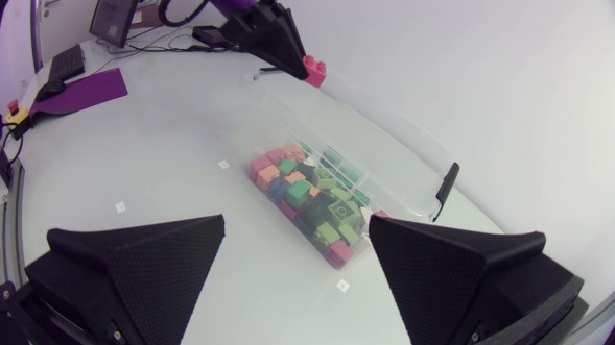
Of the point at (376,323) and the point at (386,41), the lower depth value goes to the point at (376,323).
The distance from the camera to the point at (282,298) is 11 in.
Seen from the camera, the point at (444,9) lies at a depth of 17 in.
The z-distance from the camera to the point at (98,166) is 12 in.
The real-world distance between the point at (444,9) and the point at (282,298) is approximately 28 in.
